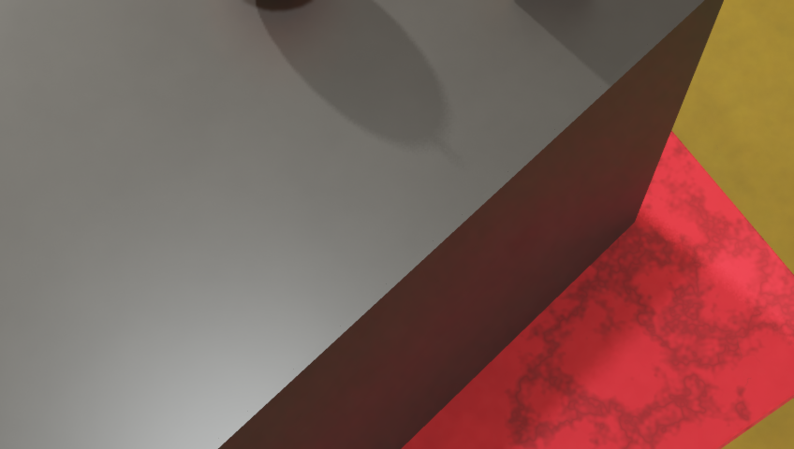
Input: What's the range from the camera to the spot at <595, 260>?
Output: Around 1.150 m
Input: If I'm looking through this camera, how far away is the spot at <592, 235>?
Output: Around 1.065 m
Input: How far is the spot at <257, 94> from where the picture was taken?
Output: Around 0.795 m
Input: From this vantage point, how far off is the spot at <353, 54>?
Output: Around 0.806 m
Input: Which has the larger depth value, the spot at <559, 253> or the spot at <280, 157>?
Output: The spot at <559, 253>
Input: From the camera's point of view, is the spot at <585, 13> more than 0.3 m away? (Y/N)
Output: Y
